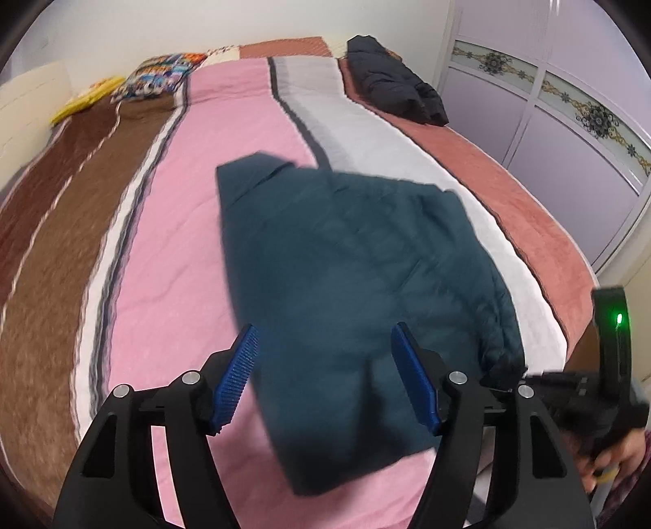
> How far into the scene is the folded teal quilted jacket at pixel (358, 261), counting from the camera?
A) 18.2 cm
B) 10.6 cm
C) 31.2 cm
A
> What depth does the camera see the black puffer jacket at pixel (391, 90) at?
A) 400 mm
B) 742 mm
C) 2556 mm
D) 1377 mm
B
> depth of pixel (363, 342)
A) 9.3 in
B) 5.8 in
B
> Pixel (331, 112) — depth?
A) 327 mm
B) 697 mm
B
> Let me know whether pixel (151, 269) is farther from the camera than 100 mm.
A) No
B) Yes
B
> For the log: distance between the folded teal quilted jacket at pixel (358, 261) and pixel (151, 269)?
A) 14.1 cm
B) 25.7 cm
B
